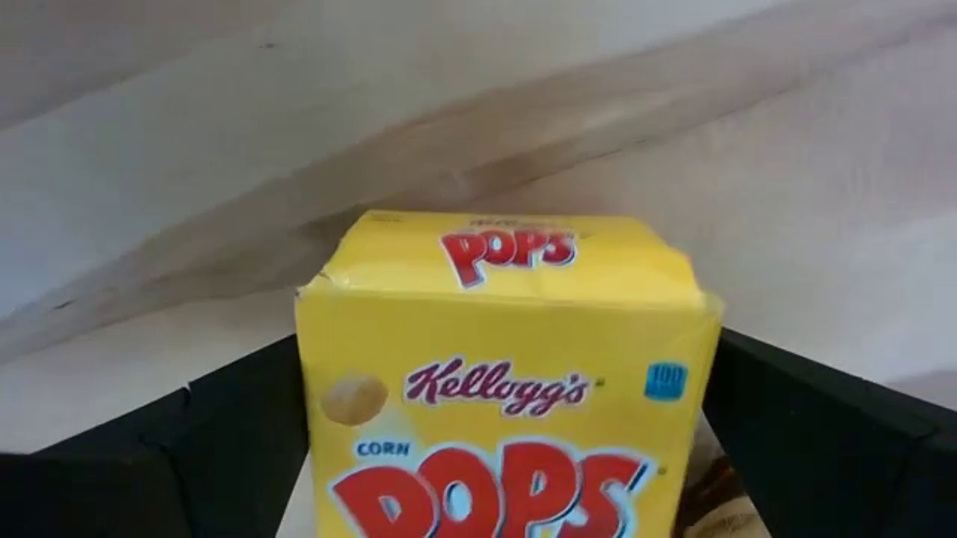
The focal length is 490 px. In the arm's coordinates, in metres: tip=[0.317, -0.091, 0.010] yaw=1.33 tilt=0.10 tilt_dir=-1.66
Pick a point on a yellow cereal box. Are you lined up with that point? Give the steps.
Yellow cereal box: at (510, 334)
Spot straight below the gripper: (523, 347)
Error right in the picture ~ -0.002 m
Error up in the picture ~ 0.017 m
Picture right, in the arm's axes = (cos(yaw), sin(yaw)) = (cos(1.33), sin(1.33)) = (0.238, 0.971)
Picture up, in the arm's axes = (-sin(yaw), cos(yaw)) = (-0.971, 0.238)
Move = error right * picture right + error up * picture up = -0.002 * (0.238, 0.971) + 0.017 * (-0.971, 0.238) = (-0.017, 0.002) m
Goal = tip + move = (0.317, -0.091) + (-0.017, 0.002) = (0.300, -0.089) m
Distance to move = sqrt((-0.017)**2 + 0.002**2) = 0.017 m
Lined up (within 0.02 m)? 0.017 < 0.02, so yes
